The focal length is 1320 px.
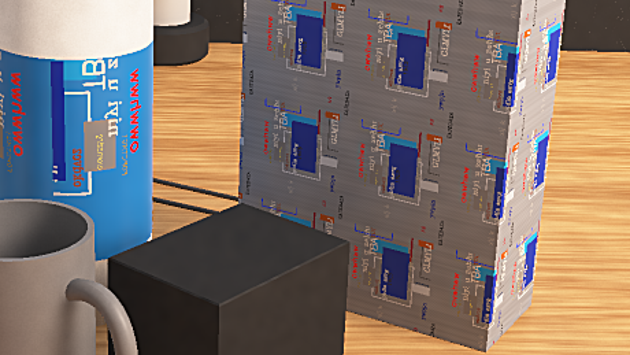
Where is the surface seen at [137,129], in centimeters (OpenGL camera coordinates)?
(-9.6, 2.6, -71.1)

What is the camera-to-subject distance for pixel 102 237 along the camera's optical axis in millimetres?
716

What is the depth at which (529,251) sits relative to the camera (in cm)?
75.7

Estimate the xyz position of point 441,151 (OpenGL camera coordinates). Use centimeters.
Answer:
(6.7, 1.4, -70.3)

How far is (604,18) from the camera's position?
130.9 centimetres

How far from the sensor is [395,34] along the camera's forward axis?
27.39 inches

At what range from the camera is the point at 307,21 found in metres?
0.72

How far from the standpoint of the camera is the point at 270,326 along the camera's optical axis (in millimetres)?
631

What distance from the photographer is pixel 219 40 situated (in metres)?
1.29

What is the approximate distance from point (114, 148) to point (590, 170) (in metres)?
0.44

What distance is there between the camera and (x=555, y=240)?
876 millimetres

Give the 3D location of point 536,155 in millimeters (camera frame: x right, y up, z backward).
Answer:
(122, 12, -730)

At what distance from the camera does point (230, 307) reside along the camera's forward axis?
60.1 cm
